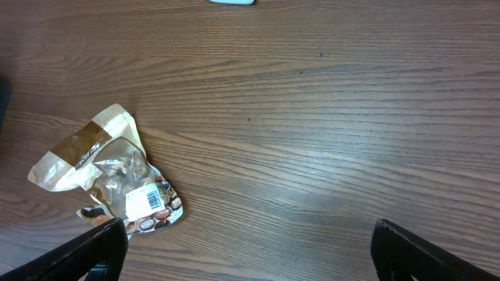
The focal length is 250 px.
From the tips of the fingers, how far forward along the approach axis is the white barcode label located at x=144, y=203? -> 0.208 m
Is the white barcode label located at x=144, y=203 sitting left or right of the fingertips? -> left
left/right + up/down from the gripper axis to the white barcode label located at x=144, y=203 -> 0.143 m left, then 0.154 m down
